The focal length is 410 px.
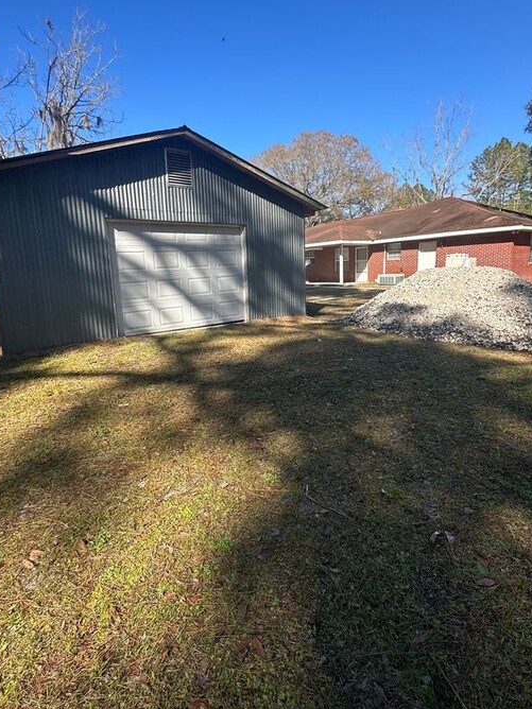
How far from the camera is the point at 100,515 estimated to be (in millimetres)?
2848

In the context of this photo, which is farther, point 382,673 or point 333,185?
point 333,185

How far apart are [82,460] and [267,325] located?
23.6 ft

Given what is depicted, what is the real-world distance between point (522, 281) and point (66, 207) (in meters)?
10.0

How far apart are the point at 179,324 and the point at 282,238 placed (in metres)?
3.80

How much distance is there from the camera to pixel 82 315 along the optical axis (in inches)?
323

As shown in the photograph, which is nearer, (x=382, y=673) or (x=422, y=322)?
(x=382, y=673)

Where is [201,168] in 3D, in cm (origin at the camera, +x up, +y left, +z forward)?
(433, 149, 924)

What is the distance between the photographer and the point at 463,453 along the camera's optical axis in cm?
355

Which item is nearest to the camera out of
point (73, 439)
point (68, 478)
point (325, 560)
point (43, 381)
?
point (325, 560)

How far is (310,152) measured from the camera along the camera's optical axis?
35.8 m

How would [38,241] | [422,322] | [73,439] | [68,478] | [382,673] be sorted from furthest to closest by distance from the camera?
1. [422,322]
2. [38,241]
3. [73,439]
4. [68,478]
5. [382,673]

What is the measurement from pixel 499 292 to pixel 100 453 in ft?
29.0

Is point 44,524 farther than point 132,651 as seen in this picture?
Yes

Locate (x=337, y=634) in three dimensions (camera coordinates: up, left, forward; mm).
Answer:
(-1280, -328, 1920)

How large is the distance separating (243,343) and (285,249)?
157 inches

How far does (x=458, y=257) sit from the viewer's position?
18.9 meters

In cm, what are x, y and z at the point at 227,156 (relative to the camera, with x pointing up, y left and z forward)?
(466, 89, 936)

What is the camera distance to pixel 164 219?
882 cm

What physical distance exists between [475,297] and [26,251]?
9294 millimetres

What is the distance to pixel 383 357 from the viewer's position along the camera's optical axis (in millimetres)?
6938

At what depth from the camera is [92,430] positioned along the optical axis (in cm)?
427

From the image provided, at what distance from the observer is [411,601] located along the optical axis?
6.80ft
